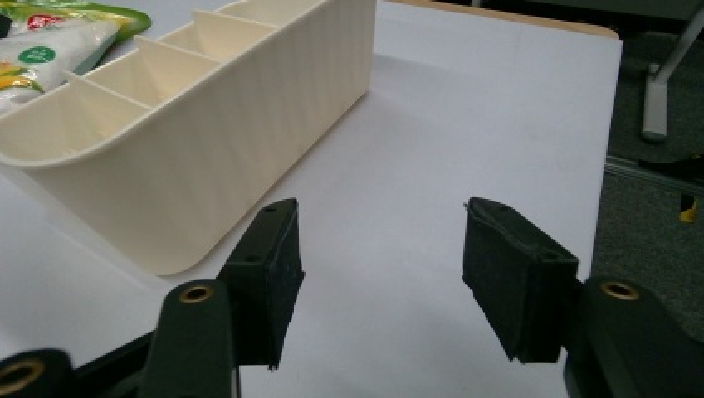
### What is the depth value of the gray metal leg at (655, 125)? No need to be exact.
120 cm

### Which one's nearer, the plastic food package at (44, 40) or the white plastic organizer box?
The white plastic organizer box

